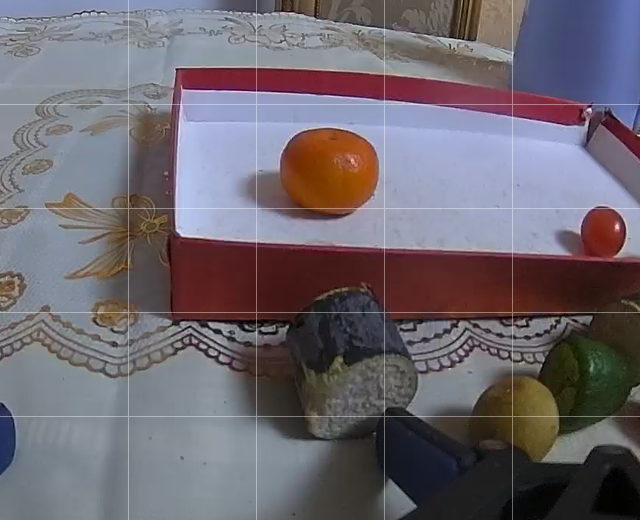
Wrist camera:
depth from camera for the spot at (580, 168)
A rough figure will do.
358 mm

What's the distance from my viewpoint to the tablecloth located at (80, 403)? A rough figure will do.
148 mm

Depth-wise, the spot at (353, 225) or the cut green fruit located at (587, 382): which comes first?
the cut green fruit located at (587, 382)

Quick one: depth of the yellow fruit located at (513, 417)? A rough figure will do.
145 mm

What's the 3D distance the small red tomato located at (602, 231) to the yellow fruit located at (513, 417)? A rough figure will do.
154 mm

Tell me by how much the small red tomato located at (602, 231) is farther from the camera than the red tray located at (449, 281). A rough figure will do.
65 mm

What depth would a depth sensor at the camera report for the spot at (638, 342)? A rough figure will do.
177 mm

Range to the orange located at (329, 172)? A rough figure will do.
236 mm

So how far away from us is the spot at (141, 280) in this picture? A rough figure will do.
198 mm

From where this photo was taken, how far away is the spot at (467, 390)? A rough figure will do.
182 mm

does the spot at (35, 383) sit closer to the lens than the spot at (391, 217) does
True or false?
true

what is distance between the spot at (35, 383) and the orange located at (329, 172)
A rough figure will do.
146 mm

